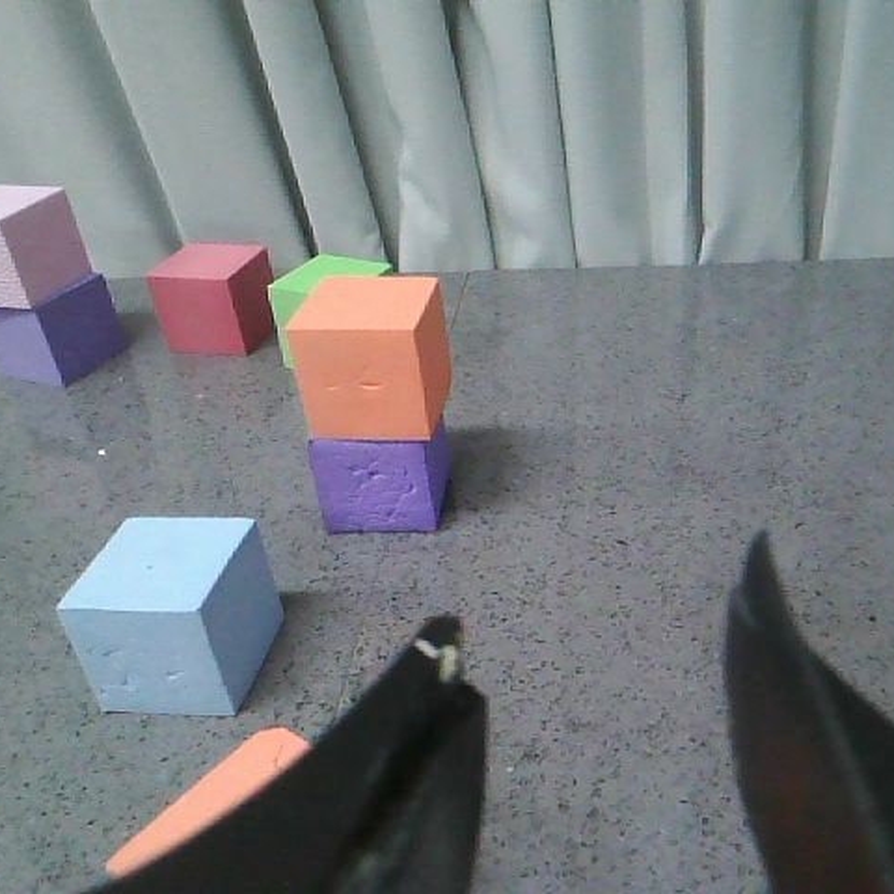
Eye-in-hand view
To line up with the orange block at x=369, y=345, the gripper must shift left.
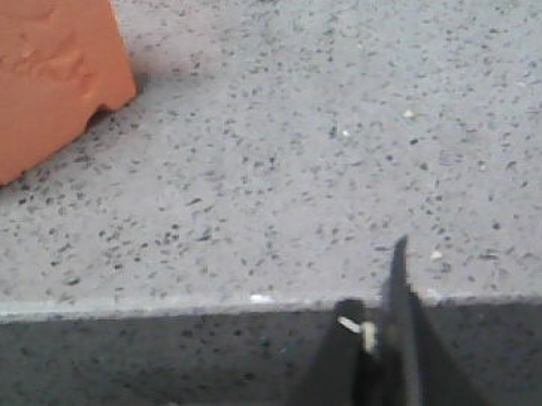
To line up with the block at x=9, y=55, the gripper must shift left.
